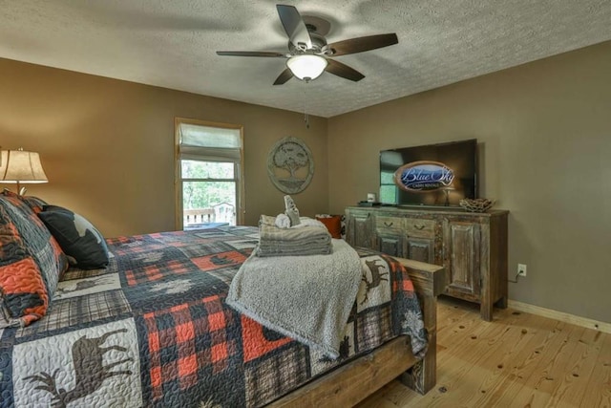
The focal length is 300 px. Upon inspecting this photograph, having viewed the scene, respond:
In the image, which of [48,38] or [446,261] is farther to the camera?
[446,261]

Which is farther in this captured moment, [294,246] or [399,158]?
[399,158]

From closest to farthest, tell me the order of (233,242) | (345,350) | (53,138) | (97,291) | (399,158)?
1. (97,291)
2. (345,350)
3. (233,242)
4. (53,138)
5. (399,158)

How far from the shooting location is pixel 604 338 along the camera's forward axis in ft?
7.66

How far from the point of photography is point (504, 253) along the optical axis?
2926mm

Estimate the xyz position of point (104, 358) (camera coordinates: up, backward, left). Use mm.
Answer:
(-437, -841, 567)

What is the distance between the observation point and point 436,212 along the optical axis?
3.03m

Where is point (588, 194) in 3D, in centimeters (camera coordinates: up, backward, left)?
(8, -251, -239)

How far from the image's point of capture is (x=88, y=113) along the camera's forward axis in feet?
9.89

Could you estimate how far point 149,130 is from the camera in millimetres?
3361

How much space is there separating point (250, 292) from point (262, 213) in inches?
124

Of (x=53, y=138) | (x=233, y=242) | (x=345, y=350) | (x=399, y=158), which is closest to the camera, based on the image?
(x=345, y=350)

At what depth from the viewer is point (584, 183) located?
2529mm

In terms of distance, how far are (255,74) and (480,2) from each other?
1.97 meters

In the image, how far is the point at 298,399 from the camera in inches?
46.9

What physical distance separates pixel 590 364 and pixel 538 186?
1.48m

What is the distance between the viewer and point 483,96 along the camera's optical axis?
3117 mm

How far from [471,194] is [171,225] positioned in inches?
132

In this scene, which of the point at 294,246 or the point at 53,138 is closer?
the point at 294,246

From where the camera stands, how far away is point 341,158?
187 inches

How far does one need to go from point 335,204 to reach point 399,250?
1.73 metres

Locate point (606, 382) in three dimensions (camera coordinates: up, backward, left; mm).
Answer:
(-1089, -1817, -1837)

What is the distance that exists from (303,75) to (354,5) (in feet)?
1.78
